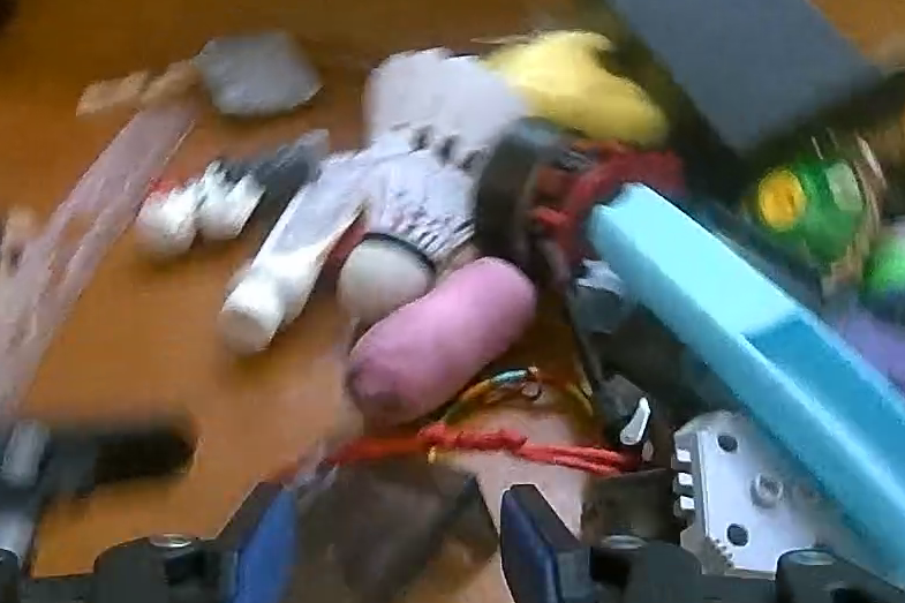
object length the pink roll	2 inches
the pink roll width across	1 inch
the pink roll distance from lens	9 inches
